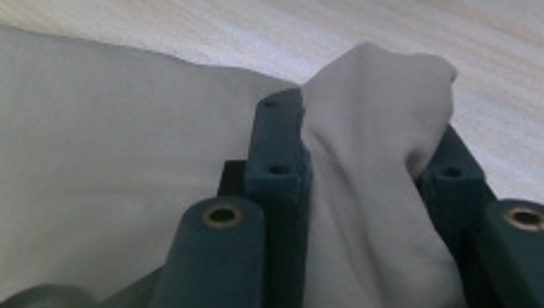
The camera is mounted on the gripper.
Operator: Depth to point (378,259), please. No need to be exact.
Robot: Somewhere near 8 cm.
Operator: Work out how far point (79,122) is from point (514,278). No need to be exact.
Robot: About 9 cm apart.
Operator: How far does the camera sit from point (514,278)? No need to be exact.
Robot: It's about 6 cm away.
Operator: how far is point (371,94) from point (378,259) in real life
No need to be exact.
Robot: ~3 cm
